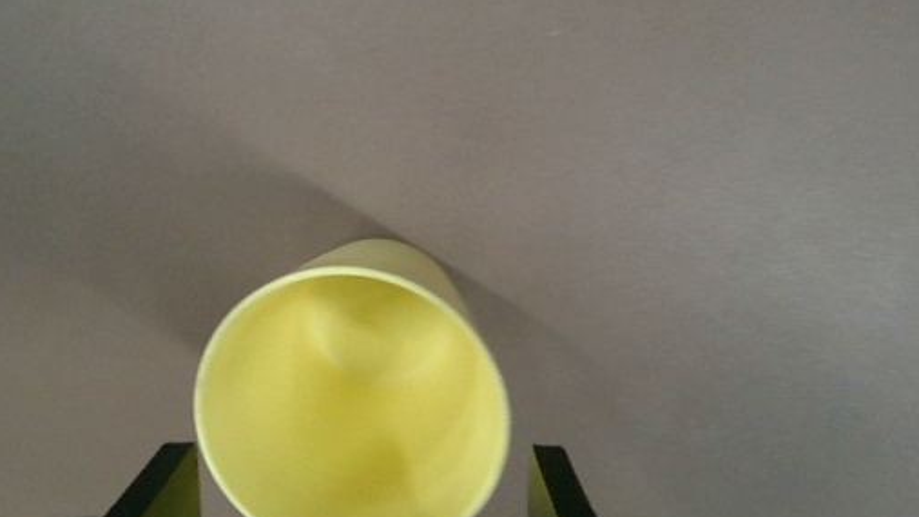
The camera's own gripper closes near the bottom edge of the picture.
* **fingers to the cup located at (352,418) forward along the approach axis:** 0.059 m
